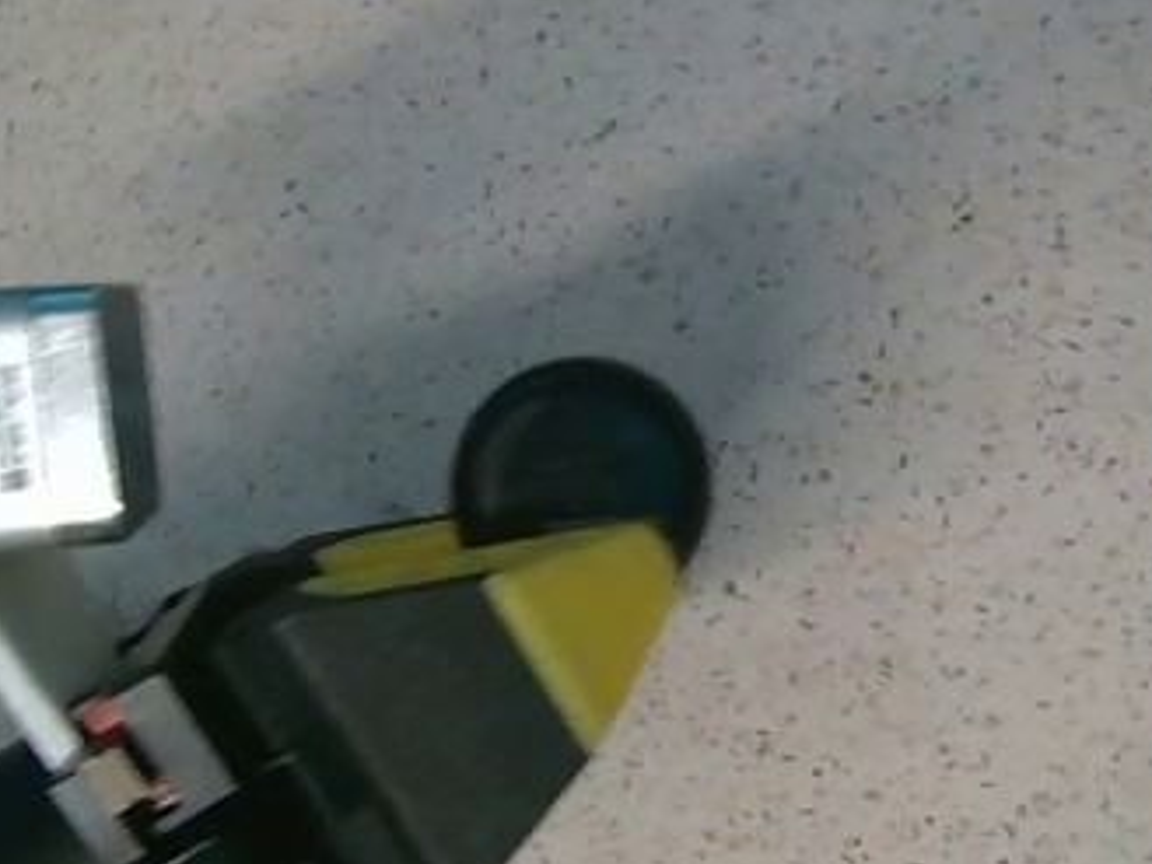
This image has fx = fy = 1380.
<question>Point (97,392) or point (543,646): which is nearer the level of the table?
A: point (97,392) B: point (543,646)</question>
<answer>B</answer>
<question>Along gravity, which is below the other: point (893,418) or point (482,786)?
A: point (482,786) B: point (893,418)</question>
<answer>B</answer>
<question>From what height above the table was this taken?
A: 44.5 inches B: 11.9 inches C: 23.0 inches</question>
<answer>B</answer>
